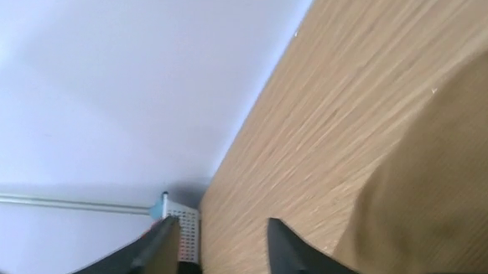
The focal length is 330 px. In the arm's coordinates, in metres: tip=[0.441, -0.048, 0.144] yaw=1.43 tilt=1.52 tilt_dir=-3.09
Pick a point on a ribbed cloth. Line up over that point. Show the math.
Ribbed cloth: at (423, 219)
Spot straight below the gripper: (441, 248)
Offset right in the image ≈ -0.009 m
Offset up in the image ≈ 0.022 m
Image right, in the arm's axes = (cos(yaw), sin(yaw)) = (cos(1.43), sin(1.43)) = (0.140, 0.990)
Image up, in the arm's axes = (-sin(yaw), cos(yaw)) = (-0.990, 0.140)
Move = offset right × image right + offset up × image up = -0.009 × (0.140, 0.990) + 0.022 × (-0.990, 0.140) = (-0.023, -0.006) m
Target = tip + move = (0.441, -0.048) + (-0.023, -0.006) = (0.418, -0.054) m
Distance to move = √((-0.023)² + (-0.006)²) = 0.024 m
Already lined up (within 0.02 m)? 0.024 ≥ 0.02, so no
